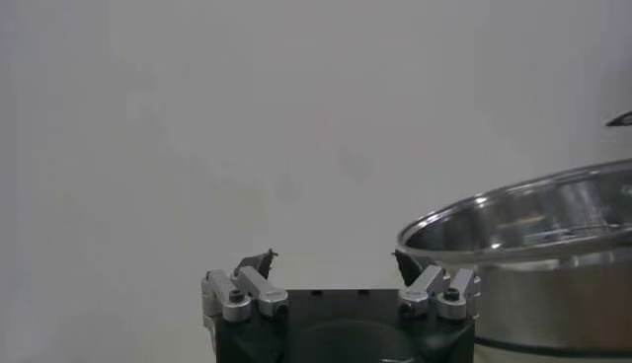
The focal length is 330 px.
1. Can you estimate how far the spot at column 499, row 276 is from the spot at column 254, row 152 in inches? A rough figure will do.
18
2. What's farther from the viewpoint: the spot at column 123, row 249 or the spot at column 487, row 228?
spot at column 123, row 249
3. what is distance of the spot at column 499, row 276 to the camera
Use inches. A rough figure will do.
9
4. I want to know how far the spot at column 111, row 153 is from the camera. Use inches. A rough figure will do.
22
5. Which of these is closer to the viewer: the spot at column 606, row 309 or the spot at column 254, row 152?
spot at column 606, row 309
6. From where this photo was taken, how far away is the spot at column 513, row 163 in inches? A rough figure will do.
27
